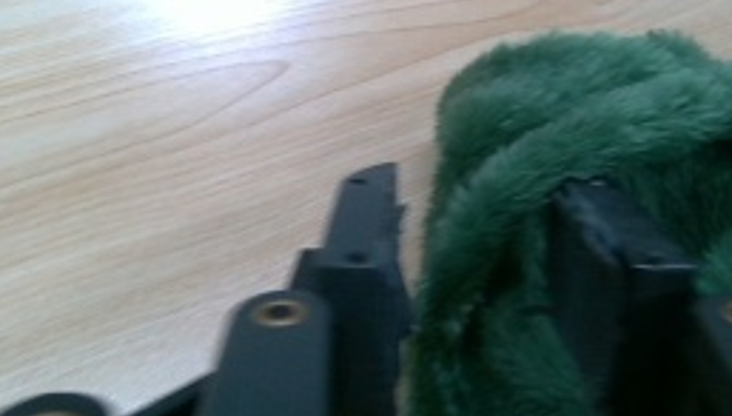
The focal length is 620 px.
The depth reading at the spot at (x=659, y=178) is 4.7 in.
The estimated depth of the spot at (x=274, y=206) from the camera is 5.6 in.
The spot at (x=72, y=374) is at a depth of 4.8 in.
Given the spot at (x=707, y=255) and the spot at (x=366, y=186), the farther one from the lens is the spot at (x=707, y=255).
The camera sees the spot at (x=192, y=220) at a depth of 5.5 in.
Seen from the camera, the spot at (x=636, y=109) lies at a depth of 3.8 in.
